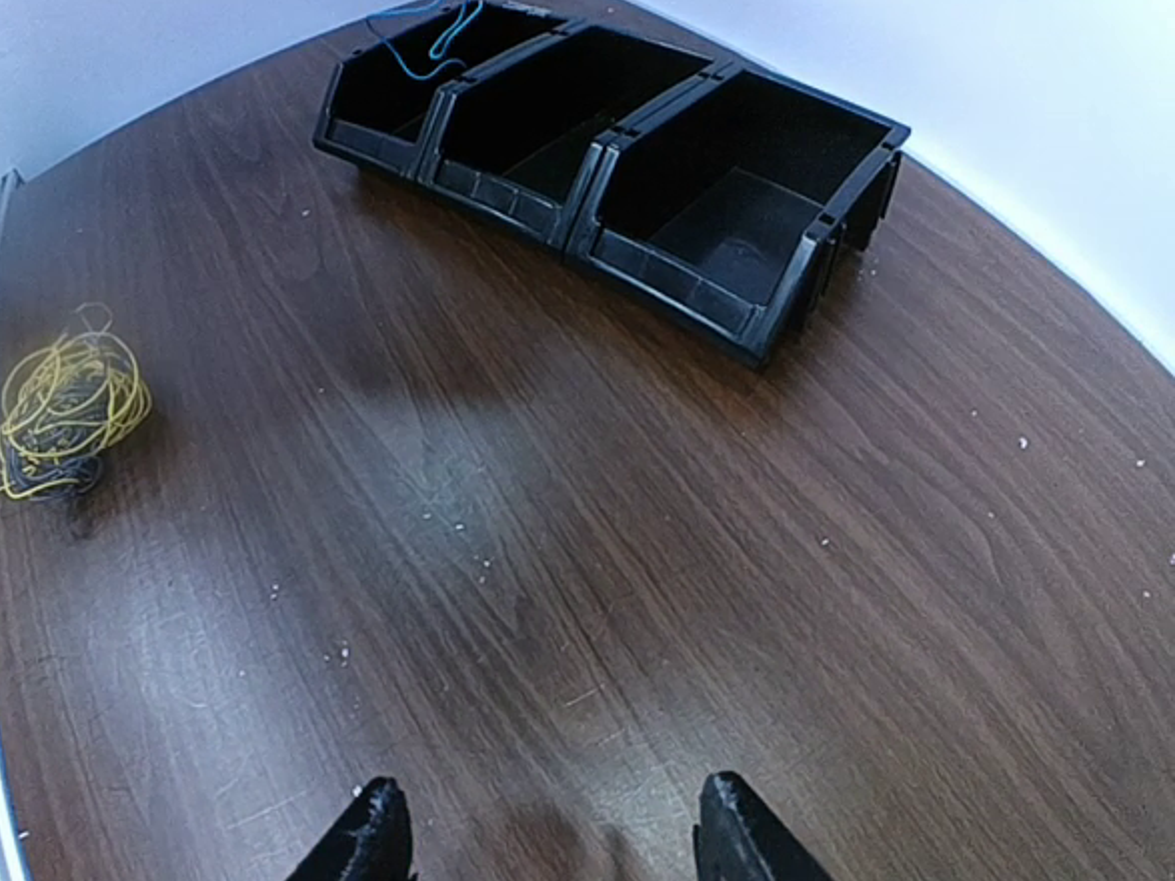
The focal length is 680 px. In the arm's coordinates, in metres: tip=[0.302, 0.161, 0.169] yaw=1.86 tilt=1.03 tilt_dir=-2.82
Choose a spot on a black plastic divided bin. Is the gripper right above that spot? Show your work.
Black plastic divided bin: pixel (723, 203)
Spot straight below the gripper: (579, 844)
Offset right in the picture ≈ 0.106 m
Offset up in the picture ≈ 0.353 m
Picture right, in the arm's axes = (cos(yaw), sin(yaw)) = (cos(1.86), sin(1.86)) = (-0.285, 0.958)
Picture up, in the arm's axes = (-sin(yaw), cos(yaw)) = (-0.958, -0.285)
Move = offset right · picture right + offset up · picture up = 0.106 · (-0.285, 0.958) + 0.353 · (-0.958, -0.285) = (-0.368, 0.001) m
Goal = tip + move = (0.302, 0.161) + (-0.368, 0.001) = (-0.066, 0.162) m
Length of the move = √((-0.368)² + 0.001²) = 0.368 m
Lined up (within 0.02 m)? 0.368 ≥ 0.02, so no
